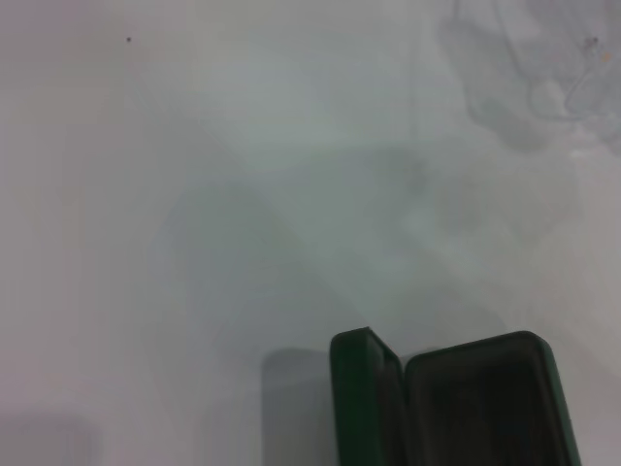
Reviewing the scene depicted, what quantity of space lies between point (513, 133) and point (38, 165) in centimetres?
28.5

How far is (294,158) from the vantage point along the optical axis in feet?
1.135

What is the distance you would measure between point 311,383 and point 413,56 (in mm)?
225

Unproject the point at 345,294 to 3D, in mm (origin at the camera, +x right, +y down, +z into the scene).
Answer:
(22, 32, 316)

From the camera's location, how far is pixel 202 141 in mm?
340

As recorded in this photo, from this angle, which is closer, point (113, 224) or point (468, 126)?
point (113, 224)

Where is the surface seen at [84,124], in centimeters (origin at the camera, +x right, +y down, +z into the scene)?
(-12.2, -6.1, 33.2)

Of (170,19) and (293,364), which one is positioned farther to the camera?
(170,19)

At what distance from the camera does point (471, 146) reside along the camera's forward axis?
371 millimetres

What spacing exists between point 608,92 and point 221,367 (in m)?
0.322

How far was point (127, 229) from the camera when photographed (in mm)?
311

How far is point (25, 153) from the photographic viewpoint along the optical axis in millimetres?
319

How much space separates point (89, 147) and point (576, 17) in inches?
13.84

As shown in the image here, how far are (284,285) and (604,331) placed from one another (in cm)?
18.2

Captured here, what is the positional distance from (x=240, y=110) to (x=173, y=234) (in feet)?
0.293

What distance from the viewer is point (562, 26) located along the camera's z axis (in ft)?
1.404

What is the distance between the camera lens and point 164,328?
0.293 meters

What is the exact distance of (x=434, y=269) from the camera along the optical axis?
332 millimetres

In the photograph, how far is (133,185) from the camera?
1.056ft

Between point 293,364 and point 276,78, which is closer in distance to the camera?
point 293,364

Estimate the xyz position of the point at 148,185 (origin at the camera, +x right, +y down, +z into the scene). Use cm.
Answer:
(-8.4, -2.7, 32.3)
